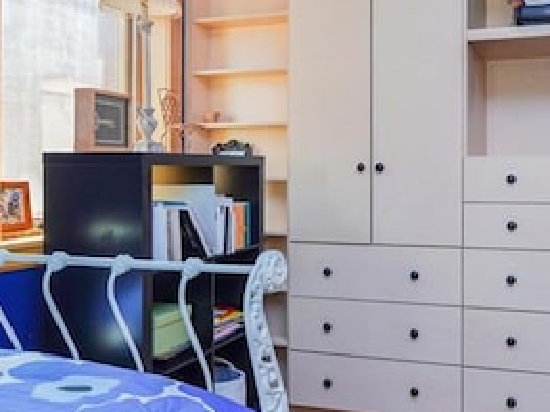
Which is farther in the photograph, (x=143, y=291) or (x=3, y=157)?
(x=3, y=157)

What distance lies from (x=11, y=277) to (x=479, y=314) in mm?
1651

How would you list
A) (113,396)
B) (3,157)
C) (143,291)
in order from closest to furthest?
(113,396) < (143,291) < (3,157)

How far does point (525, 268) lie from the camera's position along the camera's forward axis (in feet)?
7.42

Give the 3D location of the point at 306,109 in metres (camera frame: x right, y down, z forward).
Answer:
(0.15, -0.42, 2.64)

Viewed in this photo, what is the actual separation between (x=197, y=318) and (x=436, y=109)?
1197 millimetres

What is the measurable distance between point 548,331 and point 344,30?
145 centimetres

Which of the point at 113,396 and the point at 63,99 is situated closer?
the point at 113,396

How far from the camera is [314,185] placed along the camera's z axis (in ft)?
8.64

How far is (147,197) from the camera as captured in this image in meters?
1.92

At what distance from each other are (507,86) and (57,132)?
6.20 feet

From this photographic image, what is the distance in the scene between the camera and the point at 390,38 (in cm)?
245

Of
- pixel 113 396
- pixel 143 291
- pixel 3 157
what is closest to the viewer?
pixel 113 396

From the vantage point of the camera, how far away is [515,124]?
264 cm

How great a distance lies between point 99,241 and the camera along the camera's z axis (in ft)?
6.63

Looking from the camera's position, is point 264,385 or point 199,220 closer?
point 264,385

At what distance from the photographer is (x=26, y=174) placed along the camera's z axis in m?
2.40

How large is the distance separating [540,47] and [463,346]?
1.26m

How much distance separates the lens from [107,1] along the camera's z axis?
7.17 feet

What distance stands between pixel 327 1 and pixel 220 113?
82 centimetres

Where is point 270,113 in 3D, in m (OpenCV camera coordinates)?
(0.00, -0.46, 3.04)

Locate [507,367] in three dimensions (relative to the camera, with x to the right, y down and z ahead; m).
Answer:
(0.90, 0.62, 2.31)

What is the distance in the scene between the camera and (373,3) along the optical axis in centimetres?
247
